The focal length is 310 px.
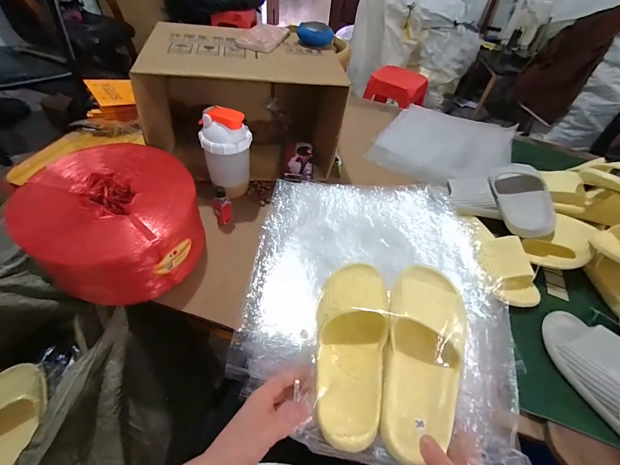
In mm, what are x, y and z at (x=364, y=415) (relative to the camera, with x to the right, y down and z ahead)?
(66, 223, 373)

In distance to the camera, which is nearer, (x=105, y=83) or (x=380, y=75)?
(x=105, y=83)

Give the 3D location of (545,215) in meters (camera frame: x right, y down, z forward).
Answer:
(0.478, -0.034, 0.622)

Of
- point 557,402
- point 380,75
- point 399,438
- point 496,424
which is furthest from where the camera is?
point 380,75

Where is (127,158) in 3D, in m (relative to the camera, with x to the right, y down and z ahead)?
(-0.328, -0.133, 0.552)

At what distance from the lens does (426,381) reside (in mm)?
386

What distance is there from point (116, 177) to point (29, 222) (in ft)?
0.457

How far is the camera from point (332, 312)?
1.377ft

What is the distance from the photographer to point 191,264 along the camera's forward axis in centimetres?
55.1

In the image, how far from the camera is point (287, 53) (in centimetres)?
68.2

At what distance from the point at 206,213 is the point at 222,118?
0.617ft

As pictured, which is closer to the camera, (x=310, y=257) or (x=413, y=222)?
(x=310, y=257)

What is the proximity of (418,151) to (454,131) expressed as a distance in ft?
0.569

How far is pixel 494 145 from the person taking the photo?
0.929 meters

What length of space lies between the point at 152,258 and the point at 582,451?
672 mm

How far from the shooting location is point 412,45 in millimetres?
2312

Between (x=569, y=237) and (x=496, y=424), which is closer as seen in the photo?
(x=496, y=424)

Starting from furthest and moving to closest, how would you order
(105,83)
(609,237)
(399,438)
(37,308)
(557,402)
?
(105,83) → (37,308) → (609,237) → (557,402) → (399,438)

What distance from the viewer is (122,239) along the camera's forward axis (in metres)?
0.452

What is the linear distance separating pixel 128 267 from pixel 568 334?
0.705 m

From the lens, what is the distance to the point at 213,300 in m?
0.549

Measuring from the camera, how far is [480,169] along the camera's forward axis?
857mm

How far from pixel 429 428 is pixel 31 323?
784 mm
